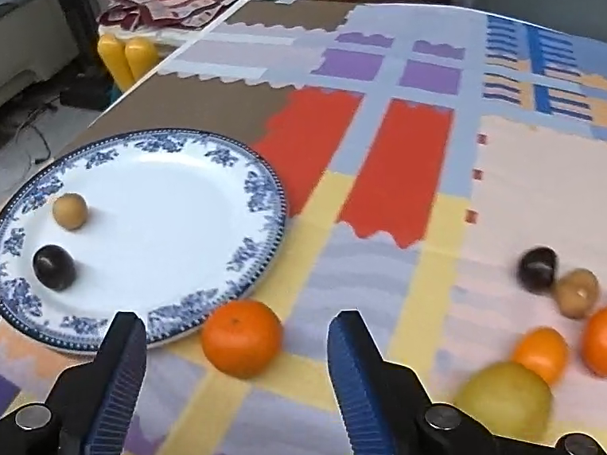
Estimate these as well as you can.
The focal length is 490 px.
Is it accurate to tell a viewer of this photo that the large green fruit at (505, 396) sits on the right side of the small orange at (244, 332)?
yes
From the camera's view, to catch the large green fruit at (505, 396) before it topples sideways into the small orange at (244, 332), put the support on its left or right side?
left
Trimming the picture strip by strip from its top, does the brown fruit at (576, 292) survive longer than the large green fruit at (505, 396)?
no
